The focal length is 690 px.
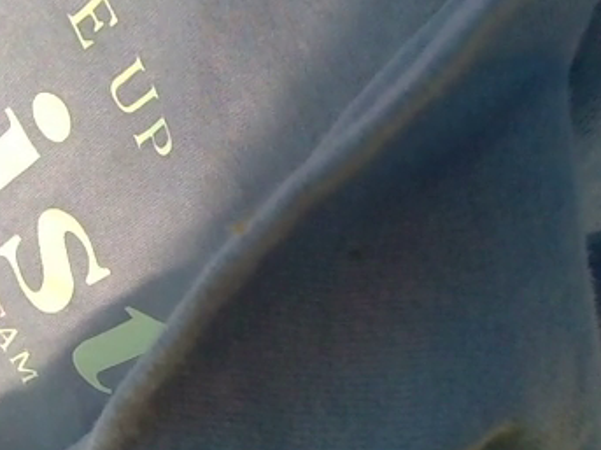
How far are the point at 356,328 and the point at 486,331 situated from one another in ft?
0.052

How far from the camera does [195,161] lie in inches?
5.29

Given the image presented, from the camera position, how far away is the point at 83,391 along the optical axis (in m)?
0.180

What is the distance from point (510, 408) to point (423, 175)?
0.098 feet

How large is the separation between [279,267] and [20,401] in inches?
5.91

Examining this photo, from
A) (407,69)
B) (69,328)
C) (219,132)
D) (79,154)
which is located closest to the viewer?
(407,69)

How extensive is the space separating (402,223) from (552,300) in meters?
0.021

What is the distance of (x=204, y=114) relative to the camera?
0.130 meters

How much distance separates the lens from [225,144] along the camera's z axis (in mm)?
129

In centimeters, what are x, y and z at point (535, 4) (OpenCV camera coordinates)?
(2.9, -2.7, 8.7)

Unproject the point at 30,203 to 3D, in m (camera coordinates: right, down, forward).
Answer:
(-0.063, -0.005, 0.163)

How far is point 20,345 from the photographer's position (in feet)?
0.613

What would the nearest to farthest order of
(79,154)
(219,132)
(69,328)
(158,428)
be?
(158,428) < (219,132) < (79,154) < (69,328)

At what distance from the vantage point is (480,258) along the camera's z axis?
83mm

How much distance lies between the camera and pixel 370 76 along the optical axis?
0.363 ft

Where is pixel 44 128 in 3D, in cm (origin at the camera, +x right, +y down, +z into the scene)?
(-5.5, -2.1, 15.2)

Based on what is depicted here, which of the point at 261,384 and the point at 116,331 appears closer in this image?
the point at 261,384

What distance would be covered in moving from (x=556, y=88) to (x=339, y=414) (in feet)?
0.170

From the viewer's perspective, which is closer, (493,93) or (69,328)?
(493,93)

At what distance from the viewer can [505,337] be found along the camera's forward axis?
0.265ft

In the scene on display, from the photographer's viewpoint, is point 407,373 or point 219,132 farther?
point 219,132

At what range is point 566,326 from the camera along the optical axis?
0.083 metres

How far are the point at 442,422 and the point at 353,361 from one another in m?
0.012
